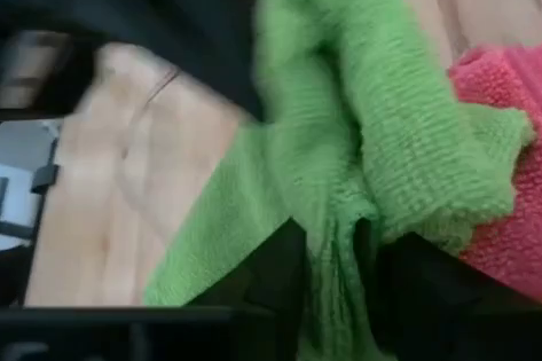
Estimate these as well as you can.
Centering the claw on the green towel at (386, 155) means moving it 0.8cm to the right and 2.6cm up.
The distance from the camera to the green towel comes out to 9.0cm.
